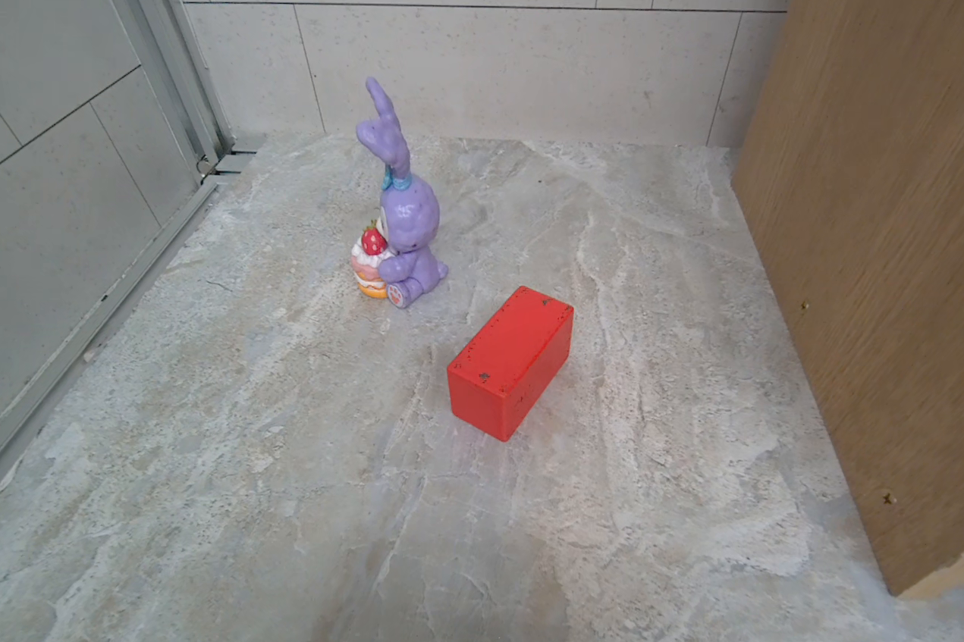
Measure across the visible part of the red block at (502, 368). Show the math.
Real span ≈ 6.2 cm
Edges: (465, 421), (553, 298)
Span in pixels = √((553 - 465)² + (421 - 298)²) = 151 px
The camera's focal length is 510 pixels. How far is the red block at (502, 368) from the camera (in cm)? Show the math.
Distance = focal length · real span / span in pixels = 510 · 6.2 / 151 = 20.9 cm
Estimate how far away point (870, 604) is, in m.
0.17
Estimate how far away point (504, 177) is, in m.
0.34
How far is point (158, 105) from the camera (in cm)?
36.1
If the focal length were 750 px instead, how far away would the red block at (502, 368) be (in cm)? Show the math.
Distance = focal length · real span / span in pixels = 750 · 6.2 / 151 = 30.8 cm
